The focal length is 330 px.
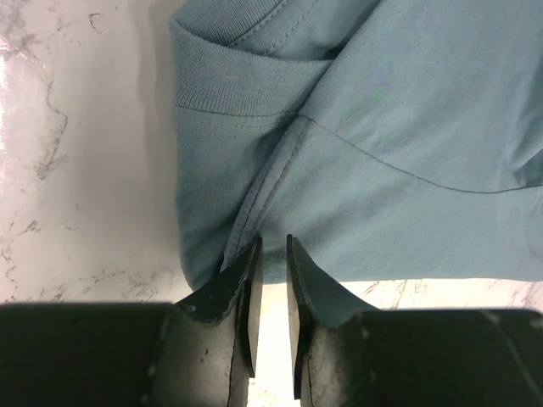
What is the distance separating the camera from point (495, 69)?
0.658 ft

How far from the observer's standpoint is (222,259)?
0.15 meters

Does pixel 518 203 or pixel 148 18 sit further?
pixel 518 203

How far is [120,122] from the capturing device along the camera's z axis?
10.7 centimetres

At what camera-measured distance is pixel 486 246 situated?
0.927ft

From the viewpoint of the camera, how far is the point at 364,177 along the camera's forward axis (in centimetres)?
17.6

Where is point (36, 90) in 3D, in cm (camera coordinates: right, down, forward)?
(-6.8, -3.3, 9.3)

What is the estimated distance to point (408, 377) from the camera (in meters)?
0.03

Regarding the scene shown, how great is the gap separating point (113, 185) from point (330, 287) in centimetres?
8.0

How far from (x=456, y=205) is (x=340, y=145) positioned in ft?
0.41

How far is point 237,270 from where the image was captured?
10.4 cm

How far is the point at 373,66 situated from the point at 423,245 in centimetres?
13.6

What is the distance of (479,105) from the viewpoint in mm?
206

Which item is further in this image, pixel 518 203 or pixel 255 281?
pixel 518 203

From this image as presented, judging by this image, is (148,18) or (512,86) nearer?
(148,18)

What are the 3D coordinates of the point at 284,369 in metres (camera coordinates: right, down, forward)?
(0.005, 0.100, 0.201)

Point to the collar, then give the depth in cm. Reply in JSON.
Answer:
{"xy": [230, 85], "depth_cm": 11.8}

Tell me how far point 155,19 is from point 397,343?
11.0cm
